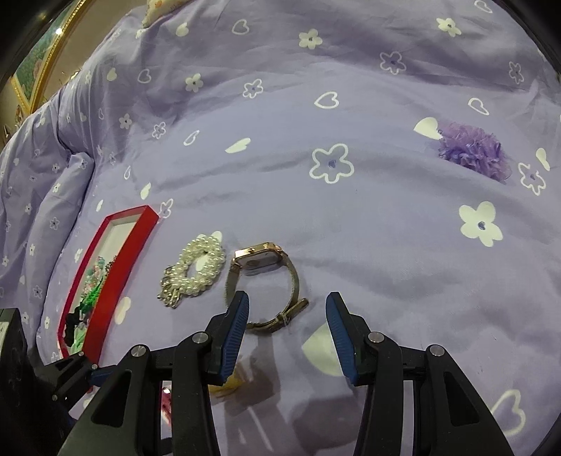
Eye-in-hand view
### In this image, is pixel (351, 259) over 9 in away from the camera?
no

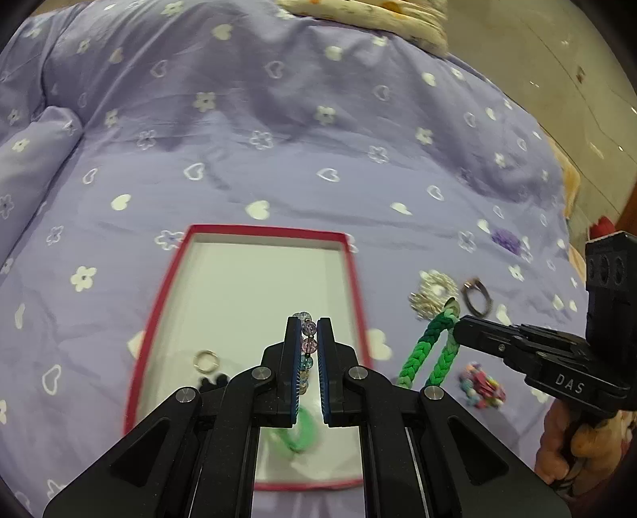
### In this image, is pixel (245, 109) over 20 in away from the camera?
no

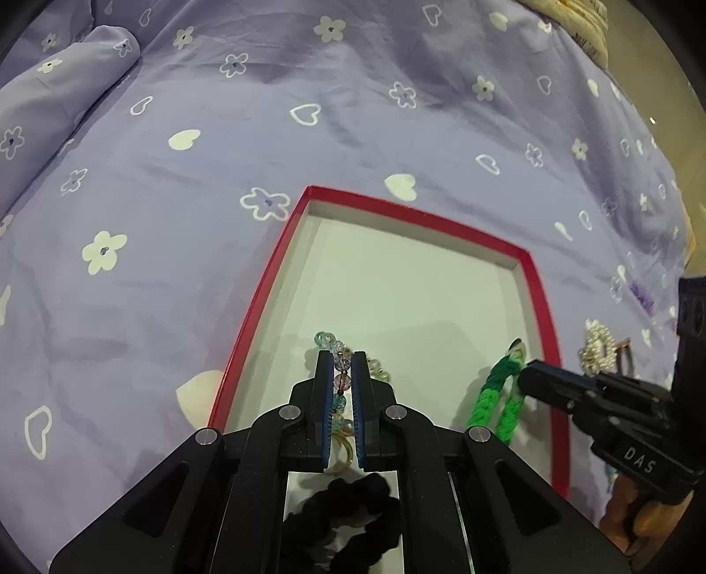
### In this image, is pixel (302, 114) over 8.3 in away from the camera?
yes

